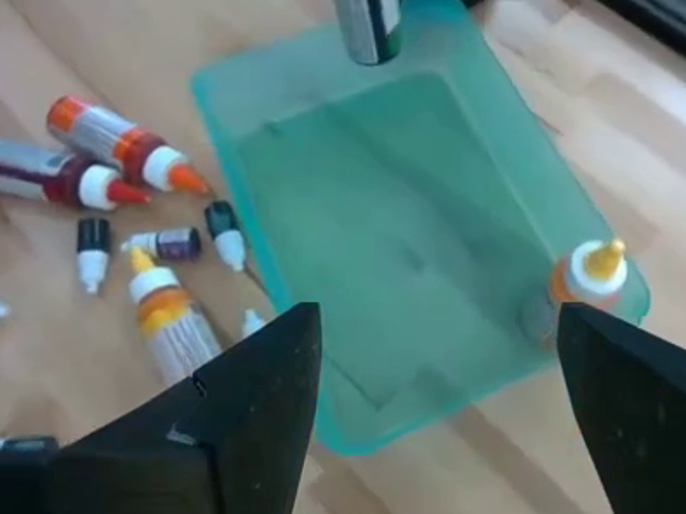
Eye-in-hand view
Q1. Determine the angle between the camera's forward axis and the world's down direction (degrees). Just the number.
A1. 23

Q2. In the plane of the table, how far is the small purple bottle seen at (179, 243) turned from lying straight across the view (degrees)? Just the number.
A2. 0

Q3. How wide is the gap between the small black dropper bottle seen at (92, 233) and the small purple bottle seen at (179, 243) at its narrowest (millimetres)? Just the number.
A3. 9

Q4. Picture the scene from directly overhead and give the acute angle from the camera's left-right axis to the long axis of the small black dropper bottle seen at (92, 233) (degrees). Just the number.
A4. 82

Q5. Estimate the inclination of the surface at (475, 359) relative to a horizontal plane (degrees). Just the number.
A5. 0

